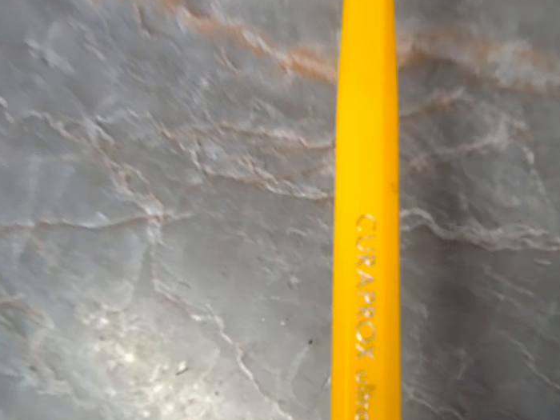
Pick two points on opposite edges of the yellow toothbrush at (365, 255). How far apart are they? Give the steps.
True span ~ 1.1 cm
Opposite edges: (334, 255), (399, 255)
Span in pixels = 399 - 334 = 65 px
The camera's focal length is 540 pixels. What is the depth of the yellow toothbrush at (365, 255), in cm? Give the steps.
Depth = focal length * true span / span in pixels = 540 * 1.1 / 65 = 9.1 cm
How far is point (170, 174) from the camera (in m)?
0.133
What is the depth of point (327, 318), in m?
0.127
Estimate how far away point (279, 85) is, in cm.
13.0
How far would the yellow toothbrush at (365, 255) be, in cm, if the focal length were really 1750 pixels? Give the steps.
Depth = focal length * true span / span in pixels = 1750 * 1.1 / 65 = 29.6 cm
